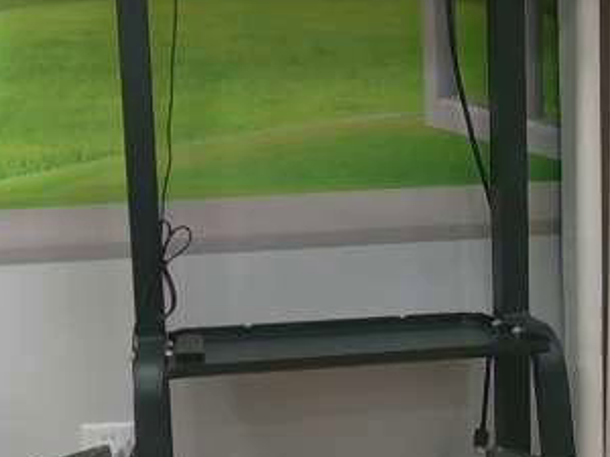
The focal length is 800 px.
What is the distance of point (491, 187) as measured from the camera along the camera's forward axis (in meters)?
1.164

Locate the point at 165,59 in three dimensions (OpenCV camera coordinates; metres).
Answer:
(-0.209, -0.252, 1.197)

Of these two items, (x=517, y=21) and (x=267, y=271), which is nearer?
(x=517, y=21)

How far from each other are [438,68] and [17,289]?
0.726 meters

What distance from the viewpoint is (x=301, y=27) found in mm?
1216

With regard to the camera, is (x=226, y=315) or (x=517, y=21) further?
(x=226, y=315)

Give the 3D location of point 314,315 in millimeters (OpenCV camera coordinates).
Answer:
(14, 138, 1242)

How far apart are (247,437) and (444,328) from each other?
36.2cm

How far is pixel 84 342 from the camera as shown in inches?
47.38

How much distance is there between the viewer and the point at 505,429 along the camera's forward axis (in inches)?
45.85

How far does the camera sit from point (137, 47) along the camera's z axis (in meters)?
1.054

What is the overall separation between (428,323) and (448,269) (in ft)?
0.454

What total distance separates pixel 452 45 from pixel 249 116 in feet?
1.077

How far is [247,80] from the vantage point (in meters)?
1.212

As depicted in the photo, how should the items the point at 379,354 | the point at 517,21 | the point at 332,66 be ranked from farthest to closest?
the point at 332,66, the point at 517,21, the point at 379,354

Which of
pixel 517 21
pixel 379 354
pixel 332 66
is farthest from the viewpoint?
pixel 332 66

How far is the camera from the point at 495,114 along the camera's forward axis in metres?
1.147

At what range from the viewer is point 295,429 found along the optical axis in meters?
1.239

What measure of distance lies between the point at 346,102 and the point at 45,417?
67.4cm

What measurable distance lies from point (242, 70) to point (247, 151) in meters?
0.121

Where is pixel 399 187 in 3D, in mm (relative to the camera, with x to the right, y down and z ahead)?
(145, -61, 1246)

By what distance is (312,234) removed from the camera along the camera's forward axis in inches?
48.63

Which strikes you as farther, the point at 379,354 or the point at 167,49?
the point at 167,49
